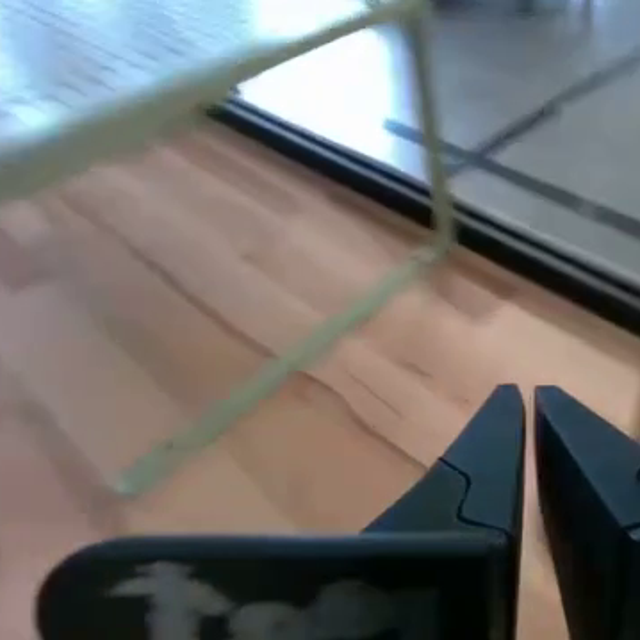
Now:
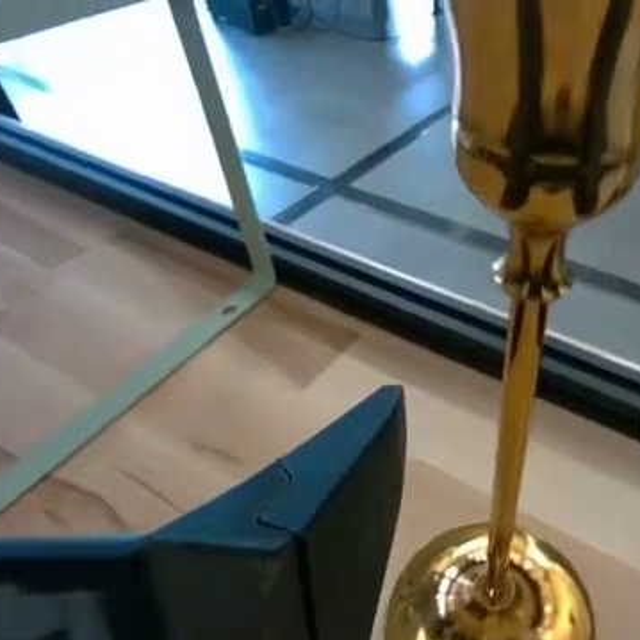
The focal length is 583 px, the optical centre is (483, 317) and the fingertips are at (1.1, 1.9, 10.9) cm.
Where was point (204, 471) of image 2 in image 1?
[409, 383]
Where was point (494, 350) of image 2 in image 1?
[636, 309]
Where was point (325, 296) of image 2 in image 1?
[491, 254]
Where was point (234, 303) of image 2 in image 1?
[421, 256]
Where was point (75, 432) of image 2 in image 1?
[313, 341]
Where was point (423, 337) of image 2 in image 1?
[573, 294]
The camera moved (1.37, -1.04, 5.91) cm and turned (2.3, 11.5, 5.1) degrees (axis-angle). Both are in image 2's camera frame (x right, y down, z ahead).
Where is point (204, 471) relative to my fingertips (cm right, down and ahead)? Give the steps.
Match in image 1: (409, 383)
Lens distortion: small
With the camera's turn undone = (409, 383) rotated by (-2.3, -11.5, -5.1) degrees = (292, 423)
Disparity in x = 292 - 204 = 88 px
Pixels from centre = 292 - 483 = -191 px
Depth = (focal length * move right - pixels from centre * move ahead) / disparity = (583 * 1.37 - (-191) * 5.91) / 88 = (798.71 - (-1128.81)) / 88 = 1927.52 / 88 = 21.9 cm
Right of the camera = (x - centre x) * depth / focal length = (204 - 483) * 21.9 / 583 = -10.5 cm
Down from the camera = (y - centre y) * depth / focal length = (471 - 317) * 21.9 / 583 = 5.8 cm
Offset = (right, down, depth) - fingertips = (-10.5, 5.8, 21.9) - (1.1, 1.9, 10.9) = (-11.6, 3.9, 11.0) cm
Between the fingers? no
